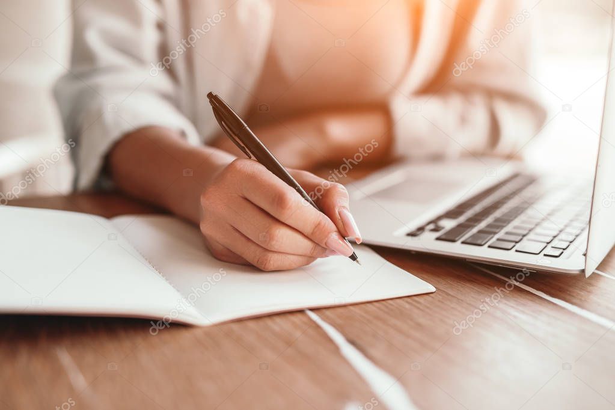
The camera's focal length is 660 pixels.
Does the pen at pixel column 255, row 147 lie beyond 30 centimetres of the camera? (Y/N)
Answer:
Y.
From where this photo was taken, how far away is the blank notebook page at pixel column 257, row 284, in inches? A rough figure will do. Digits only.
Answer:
14
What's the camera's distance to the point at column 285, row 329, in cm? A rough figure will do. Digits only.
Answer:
33
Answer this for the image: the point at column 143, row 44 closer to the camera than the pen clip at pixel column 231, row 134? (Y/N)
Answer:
N.
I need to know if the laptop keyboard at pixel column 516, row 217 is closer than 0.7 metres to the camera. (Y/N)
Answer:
Y.
